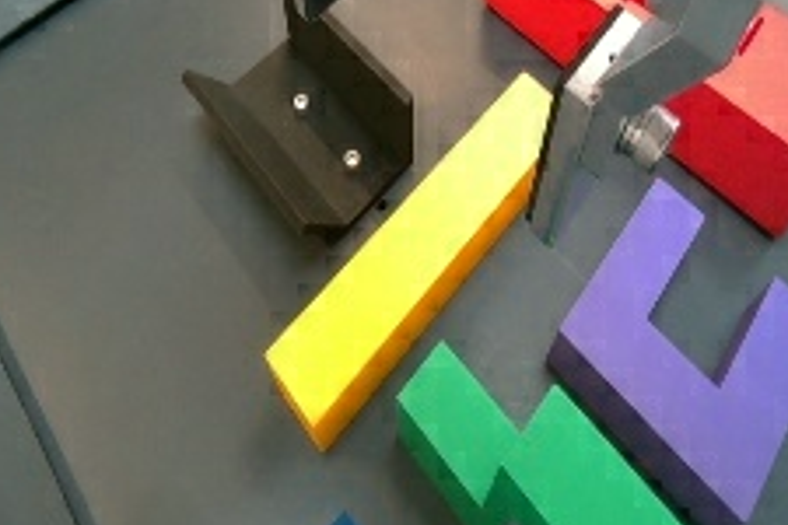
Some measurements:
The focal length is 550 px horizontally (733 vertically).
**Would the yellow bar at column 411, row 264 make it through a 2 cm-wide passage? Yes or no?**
no

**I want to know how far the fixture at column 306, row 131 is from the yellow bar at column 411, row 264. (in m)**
0.116 m

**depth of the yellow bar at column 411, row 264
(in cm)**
28.1 cm

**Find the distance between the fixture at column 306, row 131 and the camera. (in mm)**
356 mm

